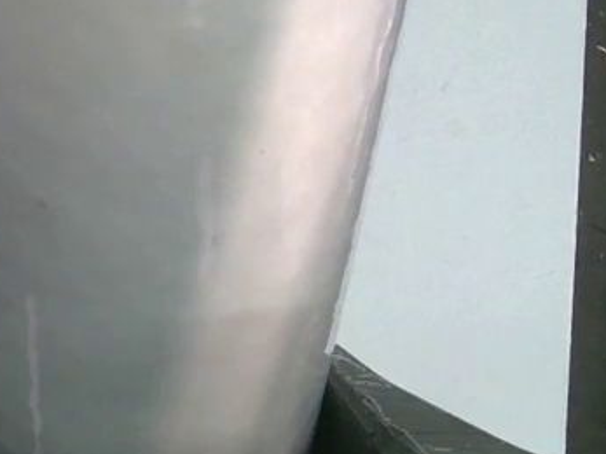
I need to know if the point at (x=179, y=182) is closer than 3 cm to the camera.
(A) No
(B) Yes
(A) No

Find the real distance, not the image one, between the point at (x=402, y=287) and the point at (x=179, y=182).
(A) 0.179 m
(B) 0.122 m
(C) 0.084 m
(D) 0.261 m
(D) 0.261 m

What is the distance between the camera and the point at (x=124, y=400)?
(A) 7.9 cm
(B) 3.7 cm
(A) 7.9 cm

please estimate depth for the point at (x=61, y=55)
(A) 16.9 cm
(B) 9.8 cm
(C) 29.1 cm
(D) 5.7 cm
(D) 5.7 cm

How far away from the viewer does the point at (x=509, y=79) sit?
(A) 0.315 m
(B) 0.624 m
(A) 0.315 m

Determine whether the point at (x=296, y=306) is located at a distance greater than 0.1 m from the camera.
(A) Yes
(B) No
(B) No

